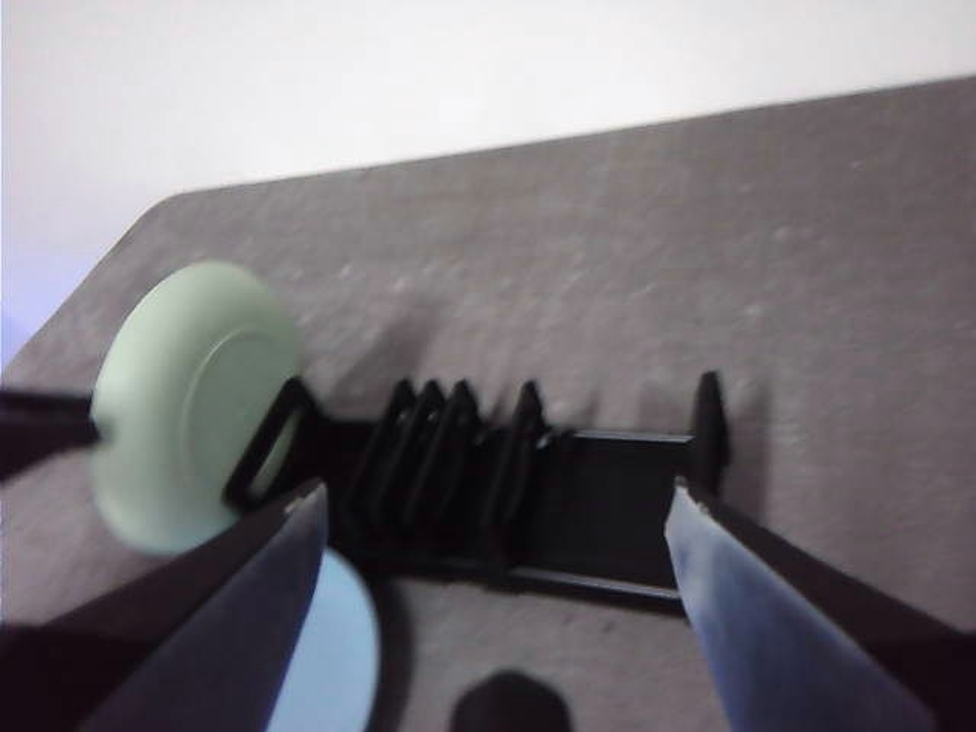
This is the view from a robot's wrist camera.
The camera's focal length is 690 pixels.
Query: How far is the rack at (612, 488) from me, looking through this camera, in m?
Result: 0.441 m
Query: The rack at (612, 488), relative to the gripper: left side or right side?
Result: Right
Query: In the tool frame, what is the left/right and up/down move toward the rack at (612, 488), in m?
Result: Right 0.073 m, then down 0.162 m
